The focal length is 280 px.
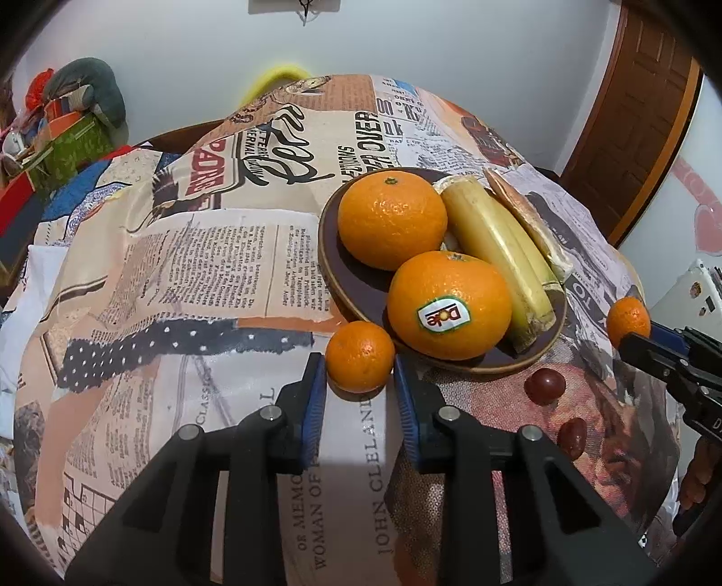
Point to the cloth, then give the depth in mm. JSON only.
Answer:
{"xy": [181, 271], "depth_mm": 149}

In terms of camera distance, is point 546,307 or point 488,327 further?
point 546,307

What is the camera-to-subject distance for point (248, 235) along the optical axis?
0.172m

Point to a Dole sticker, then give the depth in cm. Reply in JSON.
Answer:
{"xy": [449, 304], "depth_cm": 10.5}

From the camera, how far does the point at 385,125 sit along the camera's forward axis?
40.7 cm

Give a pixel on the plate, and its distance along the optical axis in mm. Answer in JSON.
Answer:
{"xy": [343, 289], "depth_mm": 149}

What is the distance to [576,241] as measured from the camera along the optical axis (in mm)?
250

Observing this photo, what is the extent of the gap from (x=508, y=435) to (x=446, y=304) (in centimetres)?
5.5

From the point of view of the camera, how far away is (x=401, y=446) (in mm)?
112

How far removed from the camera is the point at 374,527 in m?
0.084

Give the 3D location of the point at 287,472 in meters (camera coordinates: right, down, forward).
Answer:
(-0.021, 0.052, 0.065)

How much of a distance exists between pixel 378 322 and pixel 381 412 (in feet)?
0.149

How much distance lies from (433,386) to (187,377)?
4.31 inches

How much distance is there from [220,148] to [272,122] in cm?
10.0

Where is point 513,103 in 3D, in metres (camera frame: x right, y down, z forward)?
(0.968, -1.200, 1.279)

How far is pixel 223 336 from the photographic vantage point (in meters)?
0.128

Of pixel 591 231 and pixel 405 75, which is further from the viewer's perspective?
pixel 405 75

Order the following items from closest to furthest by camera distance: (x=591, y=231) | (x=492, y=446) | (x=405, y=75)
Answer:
(x=492, y=446) → (x=591, y=231) → (x=405, y=75)

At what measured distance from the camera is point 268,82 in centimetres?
97.4

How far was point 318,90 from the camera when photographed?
0.423 meters
